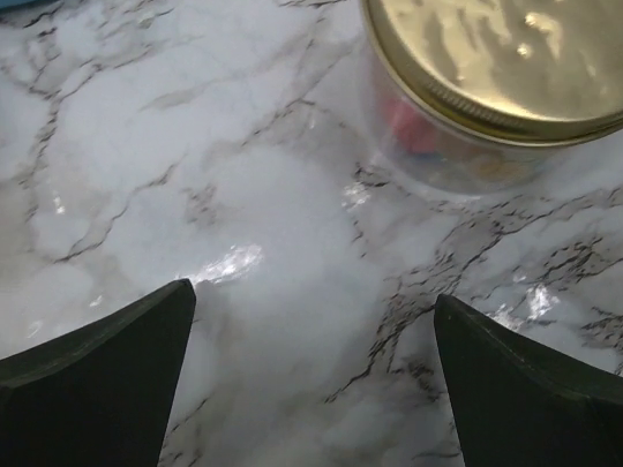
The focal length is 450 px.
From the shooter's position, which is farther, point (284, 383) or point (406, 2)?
point (284, 383)

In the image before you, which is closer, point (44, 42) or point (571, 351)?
point (571, 351)

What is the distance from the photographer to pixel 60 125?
0.169 metres

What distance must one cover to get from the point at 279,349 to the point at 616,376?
0.341 feet

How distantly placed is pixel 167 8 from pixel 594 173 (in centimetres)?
16.9

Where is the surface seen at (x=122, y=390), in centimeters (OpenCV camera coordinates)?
(-4.4, 3.6, 10.4)

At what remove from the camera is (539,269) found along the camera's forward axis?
15.6 centimetres

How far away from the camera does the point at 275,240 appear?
161 millimetres

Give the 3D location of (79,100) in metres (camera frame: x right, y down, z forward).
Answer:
(-0.086, -0.049, 0.170)

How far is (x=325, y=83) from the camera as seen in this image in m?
0.168

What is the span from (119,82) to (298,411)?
136 mm

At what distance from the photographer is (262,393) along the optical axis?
0.506 feet

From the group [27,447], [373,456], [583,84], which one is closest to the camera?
[27,447]

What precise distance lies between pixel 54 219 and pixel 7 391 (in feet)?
0.367

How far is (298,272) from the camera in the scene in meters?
0.159

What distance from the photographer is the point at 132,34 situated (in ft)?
0.567

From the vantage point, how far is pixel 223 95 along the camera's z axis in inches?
6.64

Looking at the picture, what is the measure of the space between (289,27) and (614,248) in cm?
14.3

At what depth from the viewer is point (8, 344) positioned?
0.159 meters

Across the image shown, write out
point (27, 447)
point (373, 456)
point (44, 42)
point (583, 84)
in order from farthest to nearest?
1. point (44, 42)
2. point (373, 456)
3. point (583, 84)
4. point (27, 447)

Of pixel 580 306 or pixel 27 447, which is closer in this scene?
pixel 27 447

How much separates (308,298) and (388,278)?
0.029 meters

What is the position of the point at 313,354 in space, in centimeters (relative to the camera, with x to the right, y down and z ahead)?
(0.1, 4.2, 15.5)
